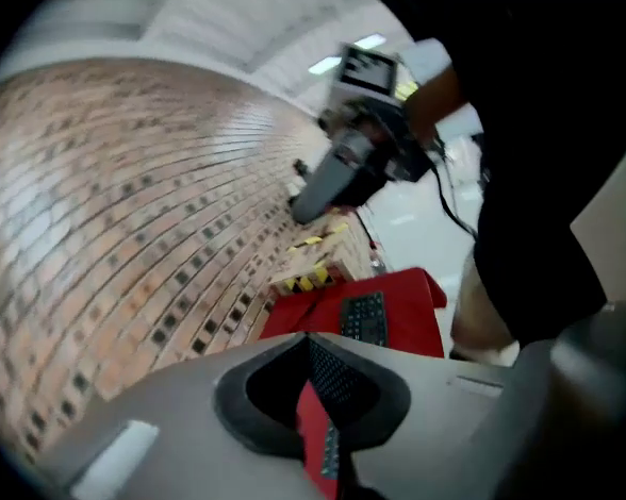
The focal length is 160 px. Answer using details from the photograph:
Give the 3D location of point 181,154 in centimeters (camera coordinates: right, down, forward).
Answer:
(-57.8, -43.0, 53.0)

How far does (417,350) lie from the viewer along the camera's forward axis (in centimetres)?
26.3

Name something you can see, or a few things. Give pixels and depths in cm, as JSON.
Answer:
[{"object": "keyboard", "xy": [365, 315], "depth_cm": 39.2}]

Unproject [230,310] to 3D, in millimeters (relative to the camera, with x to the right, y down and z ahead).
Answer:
(-314, 230, 549)

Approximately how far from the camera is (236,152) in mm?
849

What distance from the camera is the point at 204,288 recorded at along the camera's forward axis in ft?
1.623

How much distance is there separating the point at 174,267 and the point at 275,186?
0.863 meters

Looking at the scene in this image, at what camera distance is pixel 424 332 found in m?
0.283

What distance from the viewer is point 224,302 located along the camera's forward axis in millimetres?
539

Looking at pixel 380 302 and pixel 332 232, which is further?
pixel 332 232

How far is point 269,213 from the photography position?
95.2 centimetres

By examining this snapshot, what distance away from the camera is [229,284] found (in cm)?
58.6

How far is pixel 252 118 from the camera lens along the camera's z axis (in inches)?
44.12

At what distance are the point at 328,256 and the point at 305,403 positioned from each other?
49.1 centimetres

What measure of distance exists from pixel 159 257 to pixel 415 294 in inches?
29.80

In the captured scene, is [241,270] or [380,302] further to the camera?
[241,270]

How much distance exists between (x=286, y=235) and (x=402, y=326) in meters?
0.838

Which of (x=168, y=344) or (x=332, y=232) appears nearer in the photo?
(x=168, y=344)
